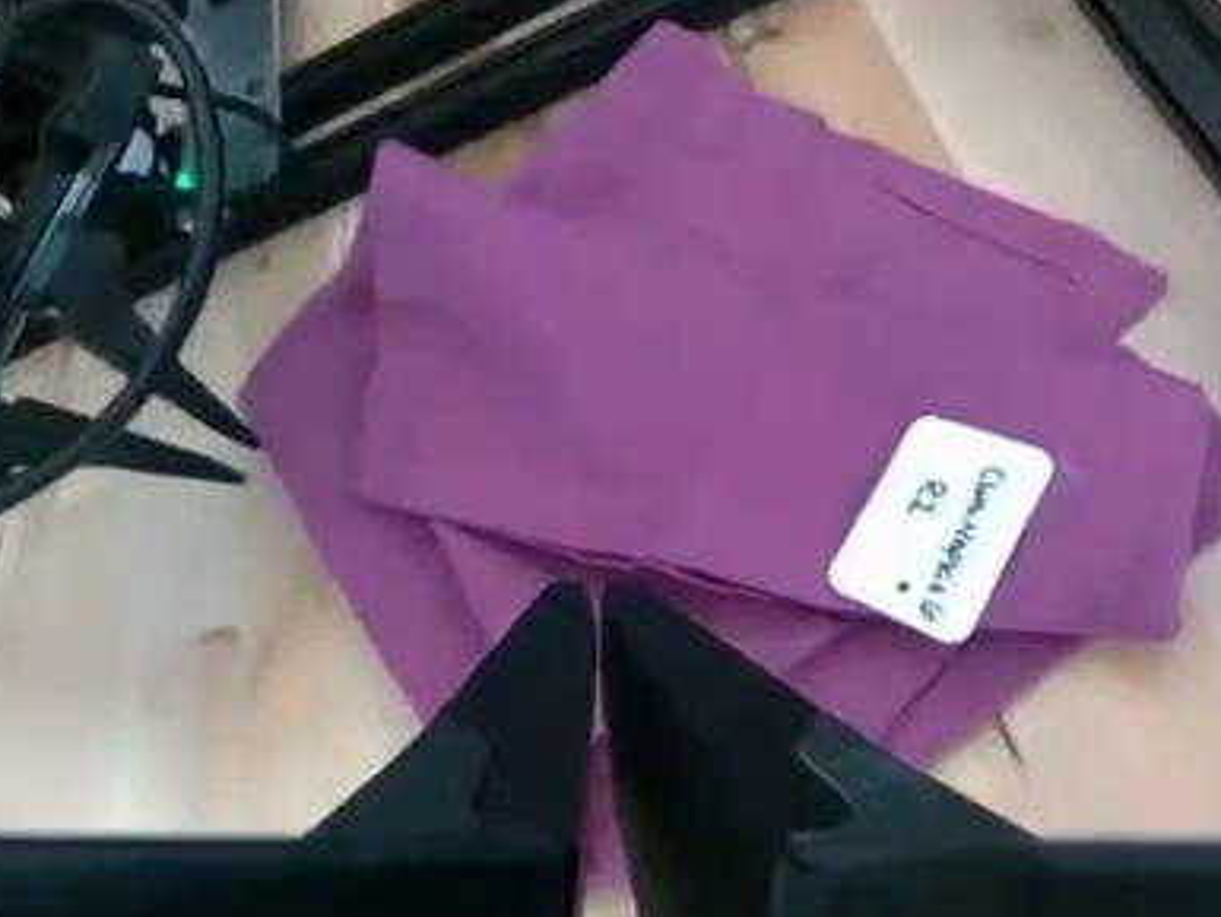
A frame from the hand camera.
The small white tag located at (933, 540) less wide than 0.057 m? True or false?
true

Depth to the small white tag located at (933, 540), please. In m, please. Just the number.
0.250

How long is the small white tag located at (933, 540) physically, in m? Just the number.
0.052

